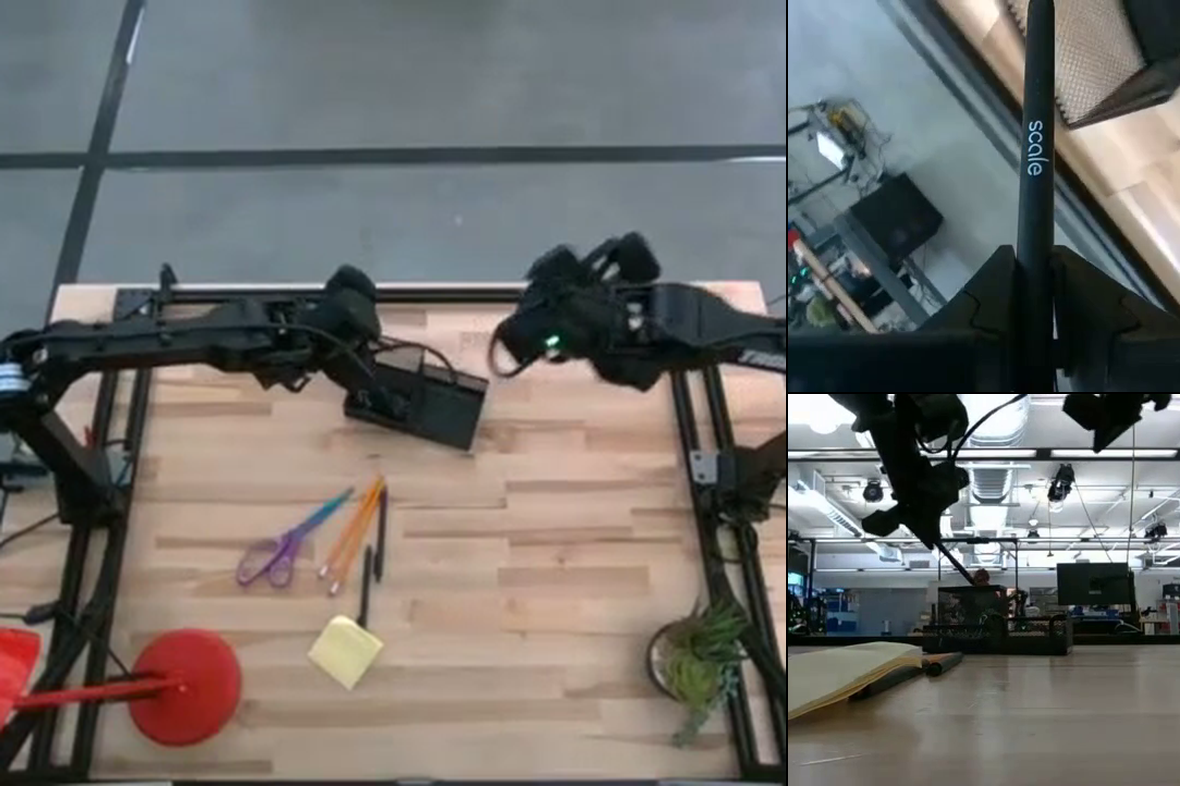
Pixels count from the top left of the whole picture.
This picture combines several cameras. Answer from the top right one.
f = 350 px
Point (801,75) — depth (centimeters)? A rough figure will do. Approximately 276 centimeters
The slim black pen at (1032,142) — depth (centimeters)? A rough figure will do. Approximately 11 centimeters
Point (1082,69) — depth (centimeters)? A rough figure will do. Approximately 25 centimeters
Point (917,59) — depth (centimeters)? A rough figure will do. Approximately 172 centimeters
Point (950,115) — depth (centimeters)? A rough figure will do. Approximately 178 centimeters
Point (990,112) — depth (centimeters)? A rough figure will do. Approximately 33 centimeters
